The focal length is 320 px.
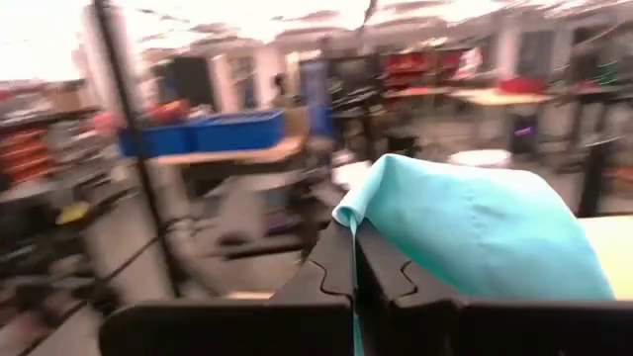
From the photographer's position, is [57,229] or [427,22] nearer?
[57,229]

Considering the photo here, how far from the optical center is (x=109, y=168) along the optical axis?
9.751 feet

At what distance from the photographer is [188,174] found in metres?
2.52

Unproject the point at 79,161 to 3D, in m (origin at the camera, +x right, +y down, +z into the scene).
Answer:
(-2.065, -0.150, 2.682)

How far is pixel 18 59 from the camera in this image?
2.33 metres

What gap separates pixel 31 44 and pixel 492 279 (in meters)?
3.37

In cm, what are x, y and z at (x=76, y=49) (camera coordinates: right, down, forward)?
(-203.7, -107.5, 261.2)

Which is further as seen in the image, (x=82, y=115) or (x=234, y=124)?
(x=82, y=115)

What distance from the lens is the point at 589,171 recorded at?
1.51 metres

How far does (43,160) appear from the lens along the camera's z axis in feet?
7.85

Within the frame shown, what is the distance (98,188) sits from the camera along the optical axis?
2.93 m

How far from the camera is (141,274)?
2.31 meters

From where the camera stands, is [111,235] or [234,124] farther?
[111,235]

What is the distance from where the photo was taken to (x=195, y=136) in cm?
193.0

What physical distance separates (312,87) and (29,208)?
203.6 centimetres

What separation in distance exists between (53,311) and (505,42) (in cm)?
519.9

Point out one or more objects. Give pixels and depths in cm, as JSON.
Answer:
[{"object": "turquoise shirt", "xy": [345, 214], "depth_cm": 10.1}]

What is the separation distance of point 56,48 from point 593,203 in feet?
12.33
